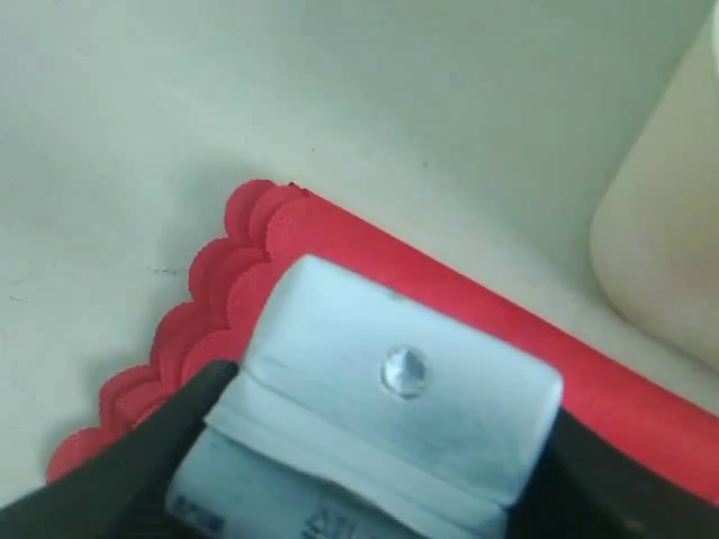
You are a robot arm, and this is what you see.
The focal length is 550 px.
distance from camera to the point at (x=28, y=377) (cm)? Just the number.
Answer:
28.4
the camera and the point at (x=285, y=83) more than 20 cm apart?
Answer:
yes
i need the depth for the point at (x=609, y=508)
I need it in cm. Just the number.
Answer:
6.7
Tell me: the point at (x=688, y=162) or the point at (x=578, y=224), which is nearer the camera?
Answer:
point at (x=688, y=162)
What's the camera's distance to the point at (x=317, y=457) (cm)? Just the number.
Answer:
7.8
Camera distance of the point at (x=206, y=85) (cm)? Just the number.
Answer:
33.6
